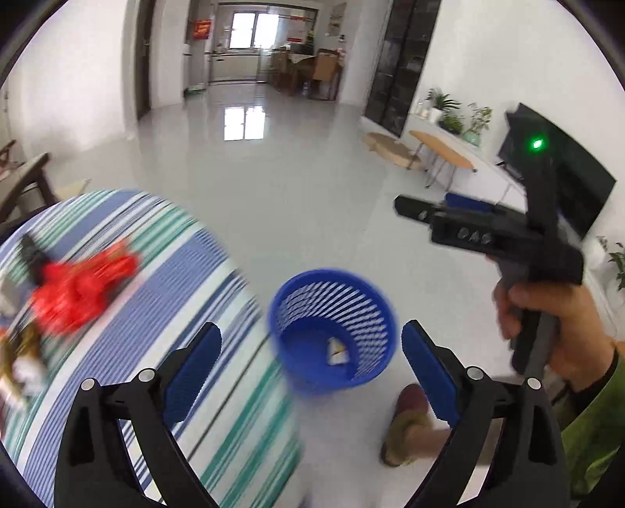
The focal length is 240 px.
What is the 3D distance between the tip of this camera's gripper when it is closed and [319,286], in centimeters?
39.8

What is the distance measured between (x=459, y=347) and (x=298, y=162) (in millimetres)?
1380

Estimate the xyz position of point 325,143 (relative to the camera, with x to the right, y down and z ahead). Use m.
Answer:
(0.102, -0.984, 1.816)

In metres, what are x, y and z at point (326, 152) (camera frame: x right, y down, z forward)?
(0.104, -0.817, 1.667)

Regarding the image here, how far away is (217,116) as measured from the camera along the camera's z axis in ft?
6.822

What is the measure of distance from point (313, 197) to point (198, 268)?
3.460 feet

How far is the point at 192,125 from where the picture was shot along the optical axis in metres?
1.850

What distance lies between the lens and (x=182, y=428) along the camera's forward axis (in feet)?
0.381

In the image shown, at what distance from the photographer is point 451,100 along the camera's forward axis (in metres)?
1.450

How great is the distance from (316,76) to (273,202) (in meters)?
3.097

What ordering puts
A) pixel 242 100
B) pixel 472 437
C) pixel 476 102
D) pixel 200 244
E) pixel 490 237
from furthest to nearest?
pixel 242 100 → pixel 476 102 → pixel 200 244 → pixel 490 237 → pixel 472 437

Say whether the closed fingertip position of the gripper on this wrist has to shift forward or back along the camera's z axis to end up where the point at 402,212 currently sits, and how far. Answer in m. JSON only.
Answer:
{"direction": "forward", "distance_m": 0.045}

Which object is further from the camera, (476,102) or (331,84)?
(331,84)

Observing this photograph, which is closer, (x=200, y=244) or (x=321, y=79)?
(x=200, y=244)

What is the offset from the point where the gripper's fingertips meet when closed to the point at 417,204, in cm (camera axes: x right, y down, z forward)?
(7.9, -7.8, 3.5)

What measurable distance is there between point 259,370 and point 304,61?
404.7cm

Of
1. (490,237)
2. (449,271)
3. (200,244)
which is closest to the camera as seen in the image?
(490,237)

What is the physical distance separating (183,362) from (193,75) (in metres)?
4.659

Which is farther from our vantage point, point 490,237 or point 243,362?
point 243,362

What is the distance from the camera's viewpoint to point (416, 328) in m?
0.096

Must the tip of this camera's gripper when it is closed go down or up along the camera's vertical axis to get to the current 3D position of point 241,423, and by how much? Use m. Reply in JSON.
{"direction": "down", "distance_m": 0.074}

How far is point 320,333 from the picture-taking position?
0.634m

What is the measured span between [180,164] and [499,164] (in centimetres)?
222.3

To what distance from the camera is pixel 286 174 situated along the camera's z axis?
1343 millimetres

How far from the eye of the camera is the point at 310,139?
5.981 ft

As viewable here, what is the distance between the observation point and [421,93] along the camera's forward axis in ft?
5.337

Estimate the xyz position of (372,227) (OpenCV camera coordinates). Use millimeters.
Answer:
(281, -163, 1109)
